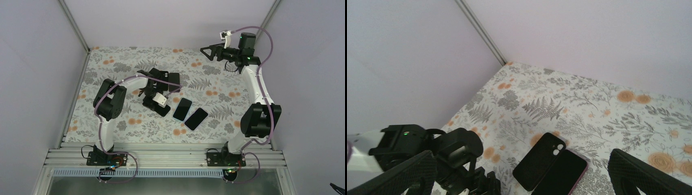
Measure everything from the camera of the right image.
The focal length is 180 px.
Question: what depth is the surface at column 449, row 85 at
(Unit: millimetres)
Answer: Approximately 832 millimetres.

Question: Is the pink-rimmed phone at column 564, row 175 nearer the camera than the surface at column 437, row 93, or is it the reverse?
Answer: The pink-rimmed phone at column 564, row 175, I think.

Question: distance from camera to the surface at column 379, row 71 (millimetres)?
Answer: Close to 663 millimetres.

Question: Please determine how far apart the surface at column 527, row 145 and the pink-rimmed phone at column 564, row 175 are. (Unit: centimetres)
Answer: They're about 14.4 centimetres apart.

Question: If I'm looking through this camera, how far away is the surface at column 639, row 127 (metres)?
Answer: About 0.393 metres from the camera.

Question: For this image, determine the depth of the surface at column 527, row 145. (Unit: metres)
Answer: Around 0.509 metres.

